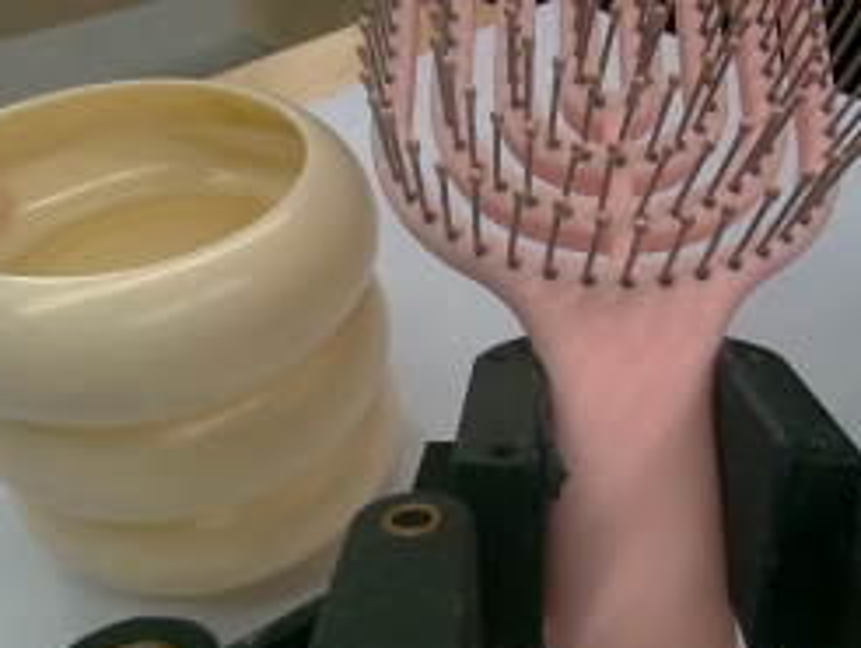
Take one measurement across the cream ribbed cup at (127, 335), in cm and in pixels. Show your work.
Actual size ≈ 12.3 cm
Opposite edges: (98, 89), (157, 590)
Apparent size = √((157 − 98)² + (590 − 89)²) = 504 px
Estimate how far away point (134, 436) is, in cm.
15.6
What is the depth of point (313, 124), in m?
0.18
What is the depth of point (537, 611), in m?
0.08
